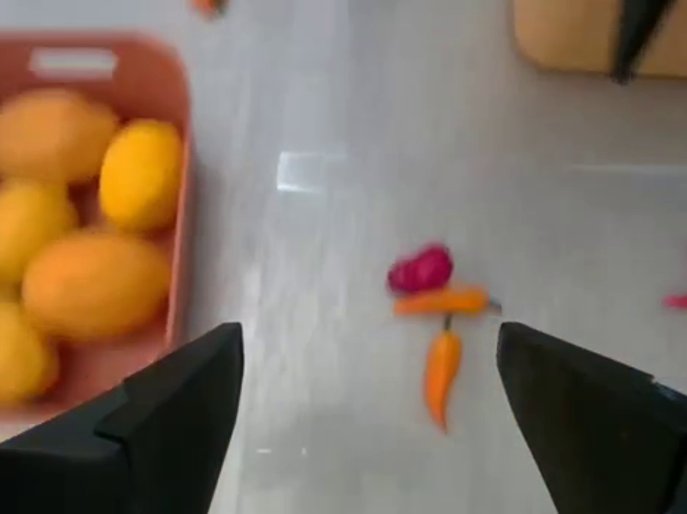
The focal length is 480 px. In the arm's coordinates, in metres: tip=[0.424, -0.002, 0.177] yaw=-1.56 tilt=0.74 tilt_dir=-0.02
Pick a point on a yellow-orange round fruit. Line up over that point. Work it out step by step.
Yellow-orange round fruit: at (50, 130)
Where the gripper would land: (340, 420)
Error right in the picture ≈ -0.164 m
Error up in the picture ≈ 0.151 m
Picture right, in the arm's axes = (cos(yaw), sin(yaw)) = (cos(-1.56), sin(-1.56)) = (0.011, -1.000)
Picture up, in the arm's axes = (-sin(yaw), cos(yaw)) = (1.000, 0.011)
Move = error right × picture right + error up × picture up = -0.164 × (0.011, -1.000) + 0.151 × (1.000, 0.011) = (0.149, 0.166) m
Goal = tip + move = (0.424, -0.002) + (0.149, 0.166) = (0.573, 0.164) m
Distance to move = √(0.149² + 0.166²) = 0.223 m
Lined up before the move (within 0.02 m)? 0.223 ≥ 0.02, so no
